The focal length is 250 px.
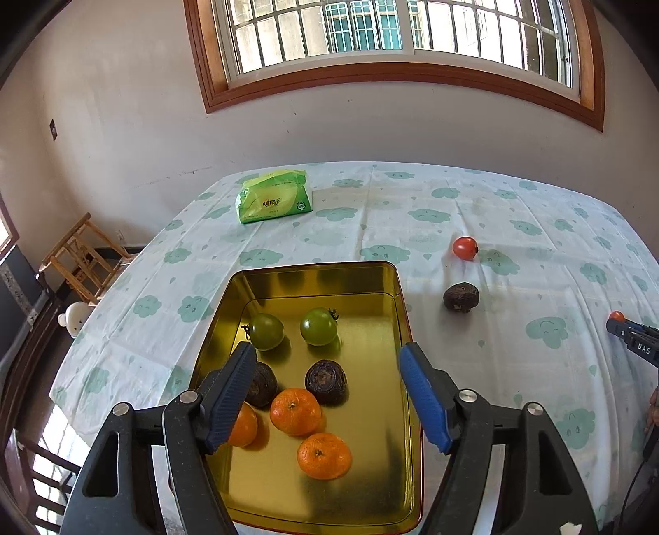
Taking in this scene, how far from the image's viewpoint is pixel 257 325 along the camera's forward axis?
0.770 ft

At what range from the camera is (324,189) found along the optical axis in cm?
50.8

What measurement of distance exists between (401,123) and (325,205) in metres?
0.49

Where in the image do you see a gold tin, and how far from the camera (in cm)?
(406,329), 19.6 cm

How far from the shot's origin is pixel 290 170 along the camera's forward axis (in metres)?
0.43

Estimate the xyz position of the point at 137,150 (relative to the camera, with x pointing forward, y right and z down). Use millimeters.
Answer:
(942, -1026, -701)

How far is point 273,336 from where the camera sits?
0.24 m

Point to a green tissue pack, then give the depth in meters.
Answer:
[274,202], 0.424 meters

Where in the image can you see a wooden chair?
[80,259]

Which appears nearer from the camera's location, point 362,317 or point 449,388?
point 449,388

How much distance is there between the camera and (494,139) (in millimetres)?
606

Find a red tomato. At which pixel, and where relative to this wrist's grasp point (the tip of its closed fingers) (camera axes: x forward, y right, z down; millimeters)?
(466, 248), offset (163, 180, -76)

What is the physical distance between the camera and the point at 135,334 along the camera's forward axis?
28.4 cm

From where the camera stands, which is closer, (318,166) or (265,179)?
(265,179)

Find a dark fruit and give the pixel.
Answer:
(461, 296)

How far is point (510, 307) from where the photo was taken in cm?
24.1

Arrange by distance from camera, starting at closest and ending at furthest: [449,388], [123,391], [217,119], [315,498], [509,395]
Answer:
[449,388], [315,498], [509,395], [123,391], [217,119]

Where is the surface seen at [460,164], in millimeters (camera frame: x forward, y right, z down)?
(708, 448, -389)

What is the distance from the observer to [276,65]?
69.8cm

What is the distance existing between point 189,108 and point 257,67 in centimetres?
34.0

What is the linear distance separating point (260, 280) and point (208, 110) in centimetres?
91.9

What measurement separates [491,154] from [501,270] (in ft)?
2.06
